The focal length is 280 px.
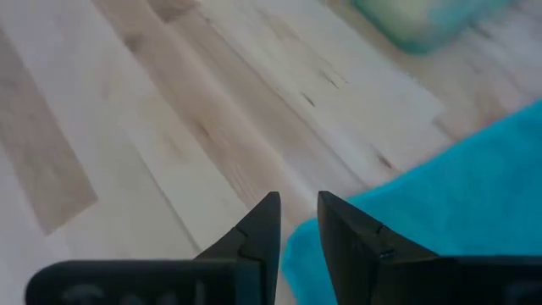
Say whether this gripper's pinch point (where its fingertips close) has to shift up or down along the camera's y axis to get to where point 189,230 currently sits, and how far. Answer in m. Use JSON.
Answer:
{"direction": "down", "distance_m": 0.037}

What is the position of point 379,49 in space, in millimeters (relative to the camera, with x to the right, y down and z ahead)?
(96, -92, 242)

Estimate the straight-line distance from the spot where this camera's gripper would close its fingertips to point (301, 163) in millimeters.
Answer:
103

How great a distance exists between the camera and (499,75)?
226mm

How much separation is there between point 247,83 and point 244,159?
70mm

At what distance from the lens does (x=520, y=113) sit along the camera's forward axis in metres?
0.213

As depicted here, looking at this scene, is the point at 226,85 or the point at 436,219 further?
the point at 226,85

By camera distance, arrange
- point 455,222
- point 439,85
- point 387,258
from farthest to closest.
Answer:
point 439,85, point 455,222, point 387,258

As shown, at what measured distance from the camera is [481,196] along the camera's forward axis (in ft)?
0.637

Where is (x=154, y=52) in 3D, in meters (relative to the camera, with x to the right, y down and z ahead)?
(-0.109, -0.094, 0.256)

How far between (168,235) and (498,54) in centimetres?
30.6

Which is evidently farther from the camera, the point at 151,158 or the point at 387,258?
the point at 151,158

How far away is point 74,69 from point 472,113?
35.0cm

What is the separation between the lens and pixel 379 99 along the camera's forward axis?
226 mm

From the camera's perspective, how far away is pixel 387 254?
6.0 centimetres

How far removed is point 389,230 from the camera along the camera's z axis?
0.072 m

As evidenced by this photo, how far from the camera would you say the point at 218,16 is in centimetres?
26.6

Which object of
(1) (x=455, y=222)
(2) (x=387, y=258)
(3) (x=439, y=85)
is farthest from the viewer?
(3) (x=439, y=85)

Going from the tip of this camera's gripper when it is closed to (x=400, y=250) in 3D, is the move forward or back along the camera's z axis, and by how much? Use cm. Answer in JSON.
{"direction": "back", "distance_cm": 4.8}

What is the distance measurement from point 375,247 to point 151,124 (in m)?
0.214

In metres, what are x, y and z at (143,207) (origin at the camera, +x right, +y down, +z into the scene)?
(-0.097, 0.040, 0.207)

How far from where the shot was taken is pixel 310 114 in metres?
0.225

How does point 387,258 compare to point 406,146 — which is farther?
point 406,146

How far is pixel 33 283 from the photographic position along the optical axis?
0.035m

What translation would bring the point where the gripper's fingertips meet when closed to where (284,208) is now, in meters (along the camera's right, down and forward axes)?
(-0.001, 0.021, 0.091)

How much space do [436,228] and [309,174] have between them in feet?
0.311

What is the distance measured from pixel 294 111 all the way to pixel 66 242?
0.654ft
